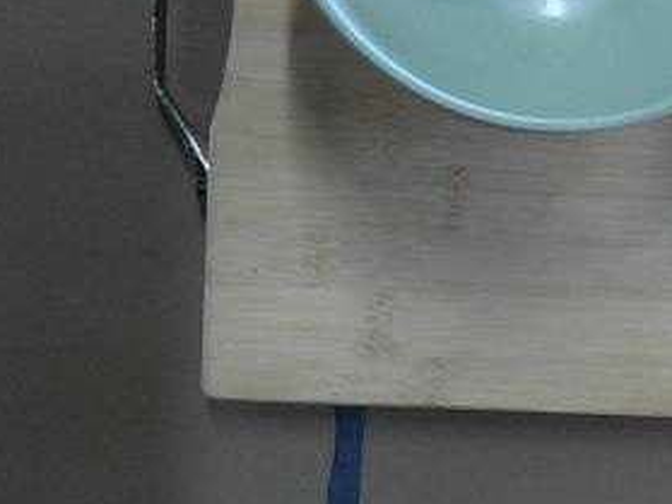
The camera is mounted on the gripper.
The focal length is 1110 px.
* **estimated 3D distance, pixel <653, 153> to pixel <102, 1>:** 6.7 inches.
* **pixel <3, 235> distance to camera:** 13.5 inches.
* **measured distance pixel <208, 56> to pixel <311, 27>:** 1.3 inches.
* **range pixel <309, 478> to pixel <3, 235>:** 4.6 inches.
* **depth at pixel <311, 27>:** 12.8 inches.
* **pixel <208, 56> distance to camera:** 13.2 inches.
* **camera depth of pixel <653, 153>:** 12.8 inches.
* **lens-to-pixel <309, 478> distance:** 13.5 inches.
